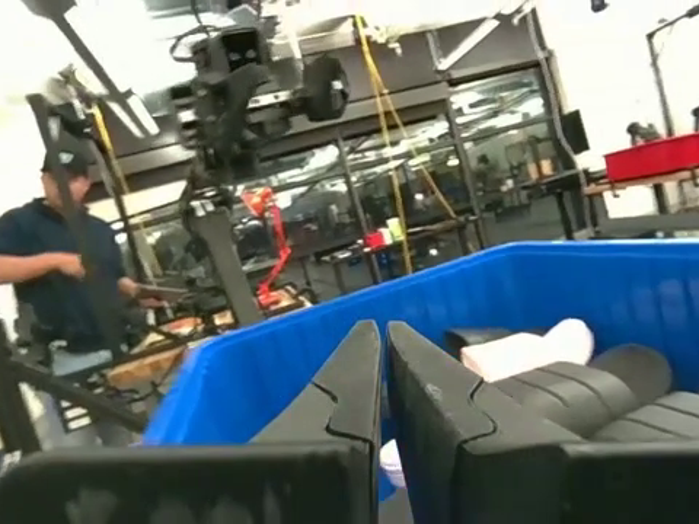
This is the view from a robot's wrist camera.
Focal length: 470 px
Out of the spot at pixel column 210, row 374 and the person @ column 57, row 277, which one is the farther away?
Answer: The person @ column 57, row 277
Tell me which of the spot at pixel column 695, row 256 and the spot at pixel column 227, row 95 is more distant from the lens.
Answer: The spot at pixel column 227, row 95
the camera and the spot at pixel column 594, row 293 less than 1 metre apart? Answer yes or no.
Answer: Yes
